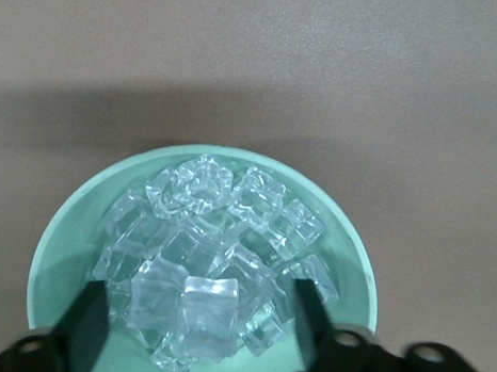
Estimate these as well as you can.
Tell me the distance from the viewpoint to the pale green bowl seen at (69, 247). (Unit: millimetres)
170 millimetres
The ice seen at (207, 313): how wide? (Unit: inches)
1.0 inches
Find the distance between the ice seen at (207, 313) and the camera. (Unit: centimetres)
18.2 centimetres
